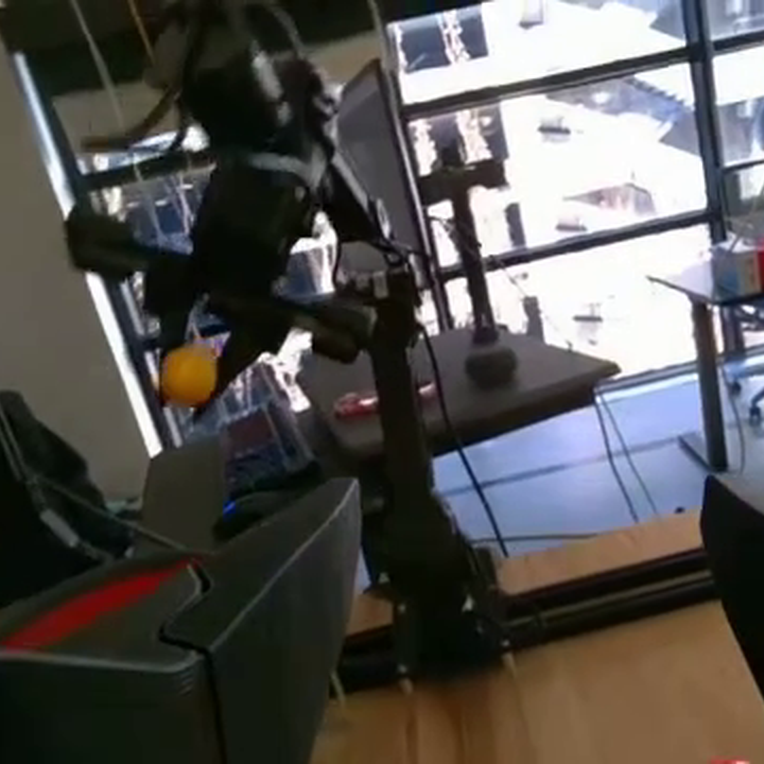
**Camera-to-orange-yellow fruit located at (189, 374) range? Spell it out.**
Thirty-eight centimetres.

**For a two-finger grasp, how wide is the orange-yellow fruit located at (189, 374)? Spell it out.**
Three centimetres.

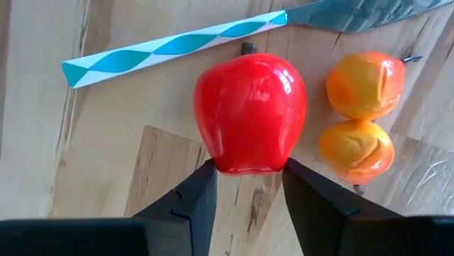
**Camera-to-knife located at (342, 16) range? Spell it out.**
Eleven centimetres.

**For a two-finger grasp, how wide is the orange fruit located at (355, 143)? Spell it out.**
Three centimetres.

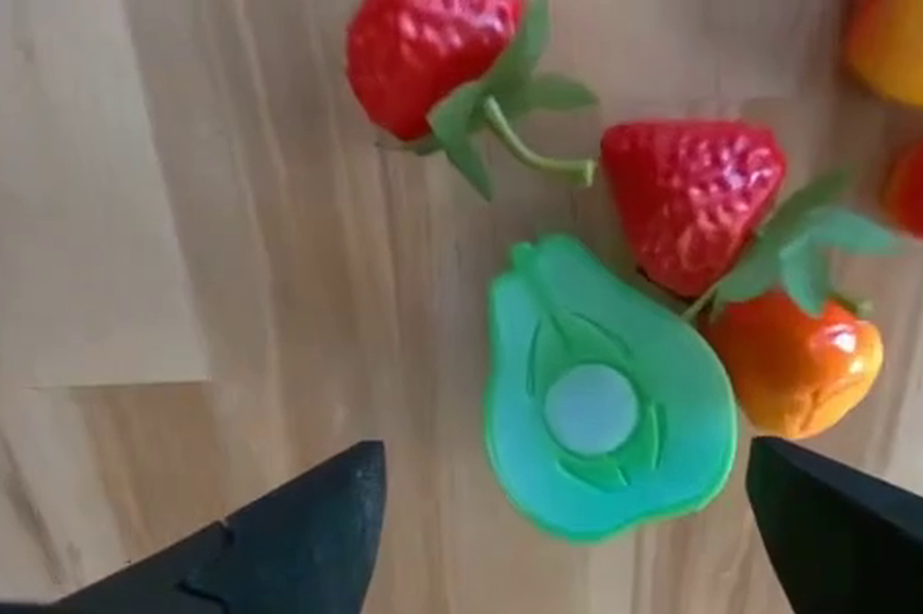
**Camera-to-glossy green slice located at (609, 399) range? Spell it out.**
Twelve centimetres.

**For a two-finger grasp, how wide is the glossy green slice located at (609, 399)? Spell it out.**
Four centimetres.

